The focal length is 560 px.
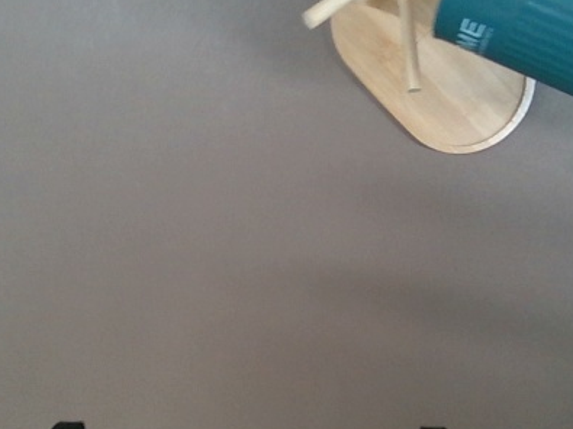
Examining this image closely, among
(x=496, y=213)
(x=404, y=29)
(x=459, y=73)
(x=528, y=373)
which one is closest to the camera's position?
(x=404, y=29)

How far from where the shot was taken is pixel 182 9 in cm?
54.1

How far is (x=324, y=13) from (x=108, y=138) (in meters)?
0.333

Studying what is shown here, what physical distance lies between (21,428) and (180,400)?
0.193 meters

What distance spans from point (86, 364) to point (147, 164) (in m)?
0.240

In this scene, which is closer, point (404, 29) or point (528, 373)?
point (404, 29)

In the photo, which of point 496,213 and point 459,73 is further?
point 496,213

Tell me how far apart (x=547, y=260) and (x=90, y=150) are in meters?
0.490

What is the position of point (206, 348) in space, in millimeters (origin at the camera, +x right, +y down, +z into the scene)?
(-89, 150, 619)

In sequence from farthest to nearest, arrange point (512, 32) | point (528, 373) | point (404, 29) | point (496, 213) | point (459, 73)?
point (528, 373) > point (496, 213) > point (459, 73) > point (404, 29) > point (512, 32)

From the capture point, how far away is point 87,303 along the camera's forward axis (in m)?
0.607

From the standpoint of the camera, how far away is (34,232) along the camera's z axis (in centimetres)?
59.0

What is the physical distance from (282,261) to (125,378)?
226mm

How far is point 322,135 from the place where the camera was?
567 mm

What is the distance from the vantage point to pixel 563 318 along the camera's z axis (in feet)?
2.000

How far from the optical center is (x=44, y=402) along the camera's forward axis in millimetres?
634

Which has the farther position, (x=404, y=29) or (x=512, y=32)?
(x=404, y=29)

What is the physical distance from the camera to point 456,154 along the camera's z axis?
57.1cm

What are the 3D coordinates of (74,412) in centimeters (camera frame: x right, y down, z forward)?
(-24.5, 22.9, 63.7)

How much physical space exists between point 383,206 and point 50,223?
1.142ft

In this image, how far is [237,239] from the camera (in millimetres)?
591

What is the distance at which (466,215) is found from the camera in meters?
0.585

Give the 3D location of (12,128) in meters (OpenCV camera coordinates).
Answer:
(-0.274, -0.086, 0.566)
